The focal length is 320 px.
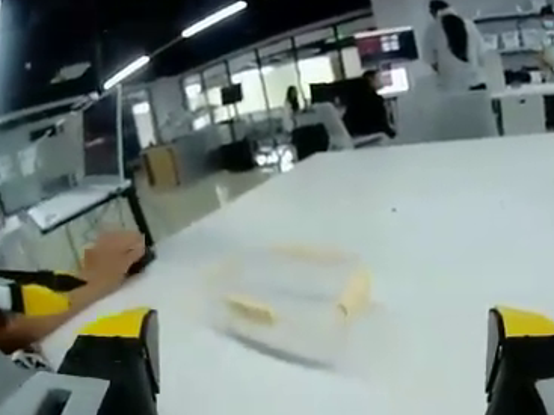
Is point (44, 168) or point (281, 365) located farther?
point (44, 168)

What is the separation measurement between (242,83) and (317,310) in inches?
216.76

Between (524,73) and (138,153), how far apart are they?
6.728m

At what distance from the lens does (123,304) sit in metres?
0.501

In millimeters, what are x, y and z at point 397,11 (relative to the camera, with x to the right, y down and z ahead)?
(2087, -3465, 4607)

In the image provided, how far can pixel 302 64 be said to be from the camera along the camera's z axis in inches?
202.09

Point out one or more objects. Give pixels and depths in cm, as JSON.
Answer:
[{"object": "container", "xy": [284, 304], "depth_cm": 42.0}]

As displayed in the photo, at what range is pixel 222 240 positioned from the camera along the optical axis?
0.684 meters

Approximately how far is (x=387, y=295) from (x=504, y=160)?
59.6 cm

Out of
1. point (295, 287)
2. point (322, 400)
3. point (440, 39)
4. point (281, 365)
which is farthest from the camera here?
point (440, 39)

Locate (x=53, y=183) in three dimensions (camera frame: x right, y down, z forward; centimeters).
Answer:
(-332.8, -21.8, 389.9)

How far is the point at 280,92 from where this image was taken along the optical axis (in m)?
5.331

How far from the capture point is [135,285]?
0.559 metres

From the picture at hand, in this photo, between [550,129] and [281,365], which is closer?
[281,365]

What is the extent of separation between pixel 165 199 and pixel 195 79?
245.3 centimetres

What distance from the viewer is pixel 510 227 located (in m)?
0.409

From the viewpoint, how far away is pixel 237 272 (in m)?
0.535

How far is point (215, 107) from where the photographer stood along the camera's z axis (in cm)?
532.5
